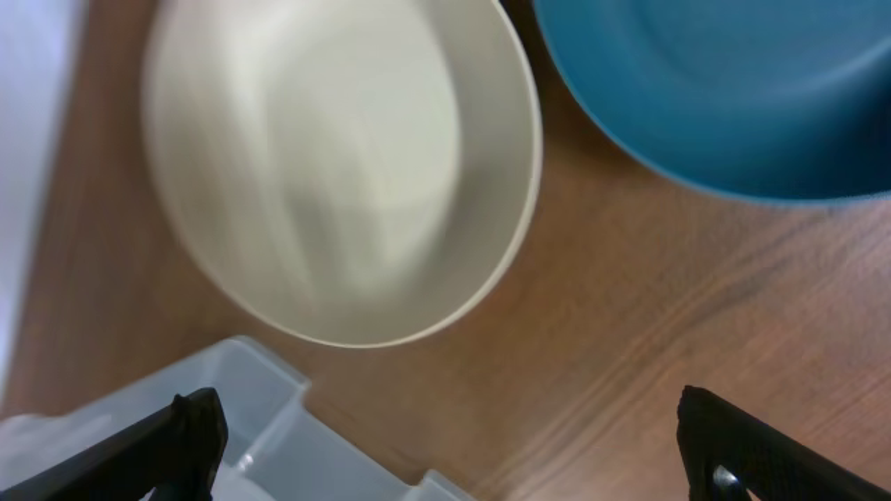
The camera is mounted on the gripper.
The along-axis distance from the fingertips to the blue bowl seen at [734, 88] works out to 139 millimetres.
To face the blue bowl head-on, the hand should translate 129 millimetres right and 54 millimetres up.
